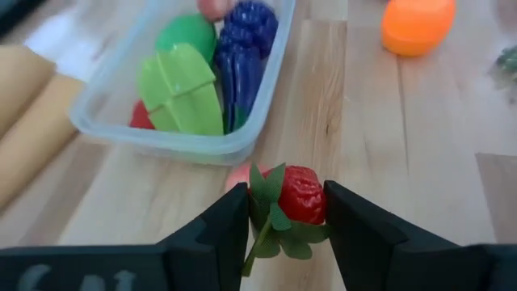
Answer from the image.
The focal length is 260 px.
- Which direction, left or right as seen by the camera, moves the red strawberry located at (302, 202) horizontally farther from the tupperware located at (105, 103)?
= right
- If they were exactly equal in size, which would fill more of the frame: the red strawberry located at (302, 202) or the tupperware?
= the red strawberry
- Turn the image a quarter turn counterclockwise. Which of the red strawberry located at (302, 202) or the tupperware would then be further left?
= the tupperware
- Looking from the camera, where would a wedge on the tupperware stop it from drifting sideways into the red strawberry located at (302, 202), left or right?
= right
- Making a collage where they overlap and the real depth order is kept, which of the tupperware or the red strawberry located at (302, 202) goes in front?
= the red strawberry
